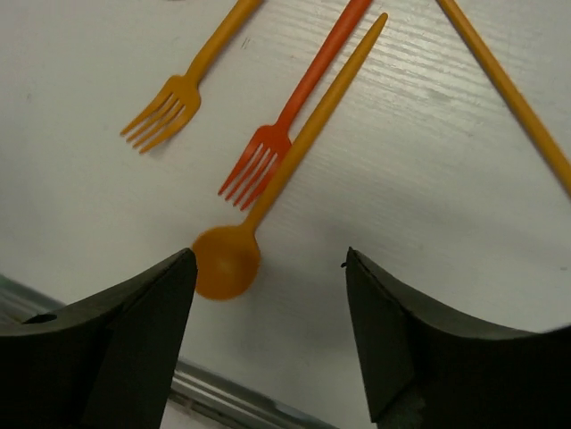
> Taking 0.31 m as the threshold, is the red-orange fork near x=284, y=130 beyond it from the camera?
No.
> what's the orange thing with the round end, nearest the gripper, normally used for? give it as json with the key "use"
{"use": "scooping up and eating or stirring food"}
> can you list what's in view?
there's a yellow-orange fork, a red-orange fork, an orange spoon, a long orange stick-like piece on the right and two dark gripper fingers, all over a pale surface with a metallic strip along the lower left.
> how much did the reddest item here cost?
i can't tell what it cost from a photo.
